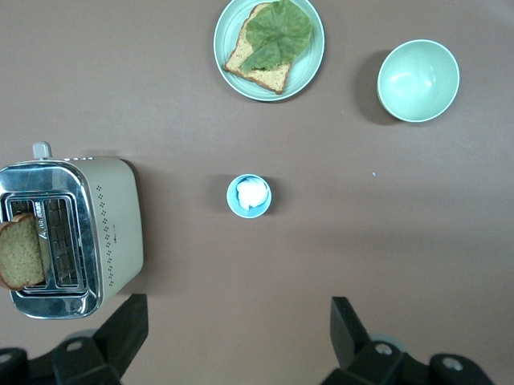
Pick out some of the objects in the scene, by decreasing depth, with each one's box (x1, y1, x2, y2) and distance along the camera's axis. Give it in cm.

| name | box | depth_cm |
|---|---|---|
| small blue bowl | [226, 174, 271, 219] | 58.2 |
| mint green plate | [214, 0, 324, 102] | 56.6 |
| bread slice | [223, 2, 293, 95] | 56.3 |
| mint green bowl | [377, 39, 459, 123] | 55.8 |
| green lettuce leaf | [240, 0, 313, 73] | 54.6 |
| white toaster | [0, 142, 143, 319] | 45.8 |
| bread slice | [0, 213, 45, 290] | 45.5 |

